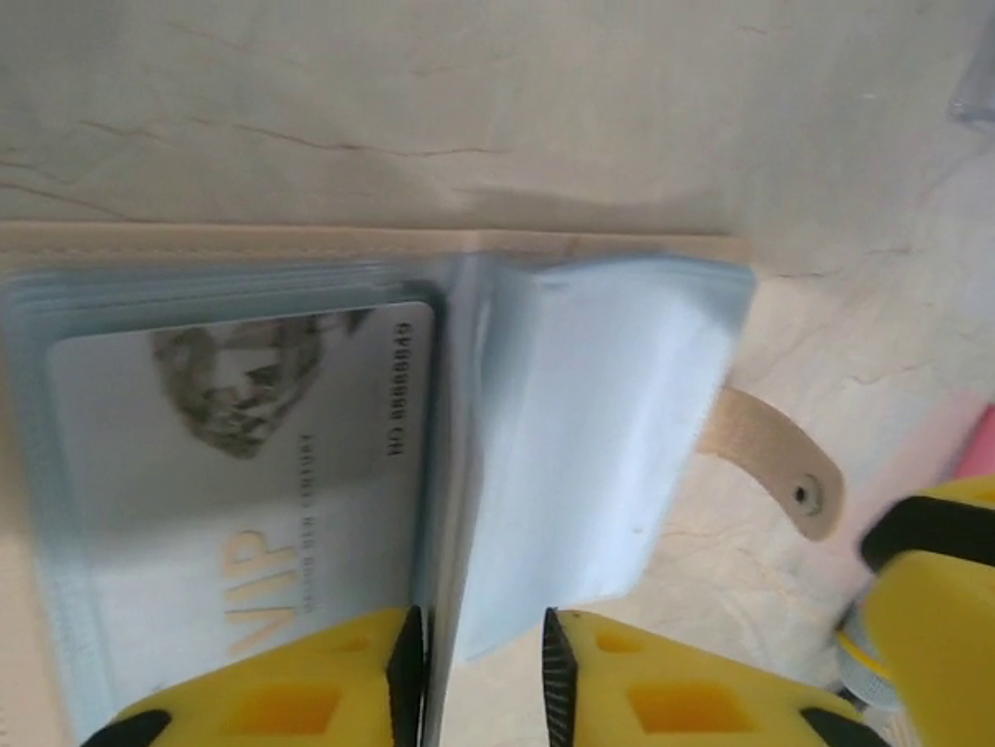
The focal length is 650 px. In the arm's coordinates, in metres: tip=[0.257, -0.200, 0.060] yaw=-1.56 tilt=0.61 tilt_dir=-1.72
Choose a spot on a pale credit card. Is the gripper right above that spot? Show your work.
Pale credit card: at (244, 454)
Going straight down, the gripper lands at: (367, 503)
Offset right in the picture ≈ -0.020 m
Offset up in the picture ≈ 0.018 m
Picture right, in the arm's axes = (cos(yaw), sin(yaw)) = (cos(-1.56), sin(-1.56)) = (0.011, -1.000)
Picture up, in the arm's axes = (-sin(yaw), cos(yaw)) = (1.000, 0.011)
Move = offset right × picture right + offset up × picture up = -0.020 × (0.011, -1.000) + 0.018 × (1.000, 0.011) = (0.018, 0.020) m
New position = tip + move = (0.257, -0.200) + (0.018, 0.020) = (0.275, -0.180) m
Distance to move = √(0.018² + 0.020²) = 0.027 m
Lined up (within 0.02 m)? 0.027 ≥ 0.02, so no
